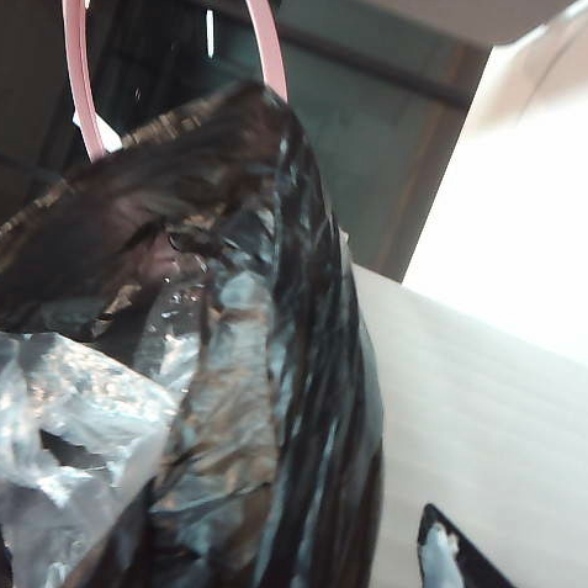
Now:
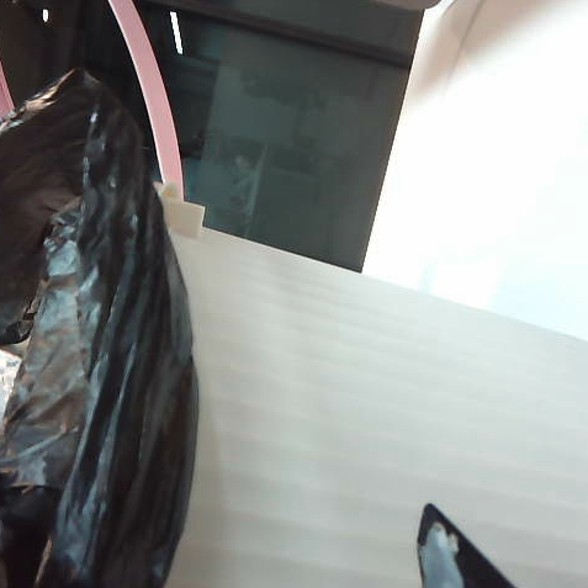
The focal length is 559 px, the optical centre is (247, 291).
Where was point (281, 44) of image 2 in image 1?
[318, 59]
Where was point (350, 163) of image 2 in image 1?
[372, 185]
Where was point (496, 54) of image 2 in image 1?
[578, 101]
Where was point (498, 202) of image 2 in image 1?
[572, 251]
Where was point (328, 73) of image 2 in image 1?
[361, 93]
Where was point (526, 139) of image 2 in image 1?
out of view
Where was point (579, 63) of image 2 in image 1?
out of view
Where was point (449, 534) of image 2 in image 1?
on the gripper
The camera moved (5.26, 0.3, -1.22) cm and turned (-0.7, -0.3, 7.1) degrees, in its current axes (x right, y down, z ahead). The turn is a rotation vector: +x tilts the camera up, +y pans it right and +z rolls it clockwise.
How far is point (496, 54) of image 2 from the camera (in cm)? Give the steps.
In image 1: (578, 101)
Lens distortion: small
Without the rotation = (578, 101) rotated by (0.7, 0.3, -7.1) degrees = (557, 53)
Disparity in x = 557 - 496 = 61 px
Pixels from centre = 557 - 247 = 310 px
Depth = (focal length × move right - pixels from centre × move ahead) / disparity = (559 × 5.26 - 310 × (-1.22)) / 61 = (2940.34 - (-378.2)) / 61 = 3318.54 / 61 = 54.4 cm
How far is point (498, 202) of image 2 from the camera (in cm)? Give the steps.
In image 1: (572, 251)
Lens distortion: small
Without the rotation = (572, 251) rotated by (0.7, 0.3, -7.1) degrees = (568, 204)
Disparity in x = 568 - 498 = 70 px
Pixels from centre = 568 - 247 = 321 px
Depth = (focal length × move right - pixels from centre × move ahead) / disparity = (559 × 5.26 - 321 × (-1.22)) / 70 = (2940.34 - (-391.62)) / 70 = 3331.96 / 70 = 47.6 cm
